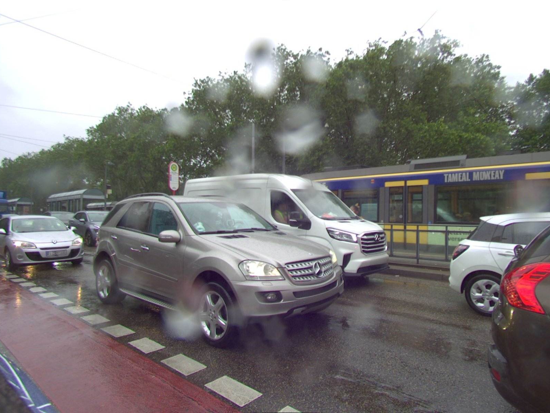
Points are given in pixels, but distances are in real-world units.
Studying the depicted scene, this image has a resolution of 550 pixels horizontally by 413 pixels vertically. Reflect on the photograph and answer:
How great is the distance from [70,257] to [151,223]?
6268mm

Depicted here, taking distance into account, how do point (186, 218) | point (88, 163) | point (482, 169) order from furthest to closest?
1. point (88, 163)
2. point (482, 169)
3. point (186, 218)

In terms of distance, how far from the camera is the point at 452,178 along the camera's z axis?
1069 cm

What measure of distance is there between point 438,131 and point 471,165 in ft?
70.0

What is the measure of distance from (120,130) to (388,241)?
66.1m

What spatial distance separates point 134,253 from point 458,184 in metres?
9.66

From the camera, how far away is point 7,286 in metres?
7.19

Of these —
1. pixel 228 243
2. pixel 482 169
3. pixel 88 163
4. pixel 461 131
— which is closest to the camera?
pixel 228 243

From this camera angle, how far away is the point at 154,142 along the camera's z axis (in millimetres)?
53053

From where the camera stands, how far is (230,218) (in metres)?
6.05

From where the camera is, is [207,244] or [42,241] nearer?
[207,244]

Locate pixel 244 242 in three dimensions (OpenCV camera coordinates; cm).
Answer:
(-35, 40, 400)

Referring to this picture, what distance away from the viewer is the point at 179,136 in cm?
4545

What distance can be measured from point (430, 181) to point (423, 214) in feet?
3.51

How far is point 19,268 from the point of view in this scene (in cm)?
933

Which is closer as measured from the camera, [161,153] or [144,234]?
[144,234]

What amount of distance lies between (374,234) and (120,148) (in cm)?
5755

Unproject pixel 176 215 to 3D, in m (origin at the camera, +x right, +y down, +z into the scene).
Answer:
(-1.30, 0.12, 4.63)

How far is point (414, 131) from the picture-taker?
32.2m

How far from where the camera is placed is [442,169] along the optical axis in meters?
11.0

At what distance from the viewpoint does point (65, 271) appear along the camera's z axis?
30.6ft

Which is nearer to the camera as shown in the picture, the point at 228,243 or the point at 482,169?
the point at 228,243

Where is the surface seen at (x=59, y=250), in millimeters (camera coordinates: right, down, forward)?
(-5826, 1165, 9536)
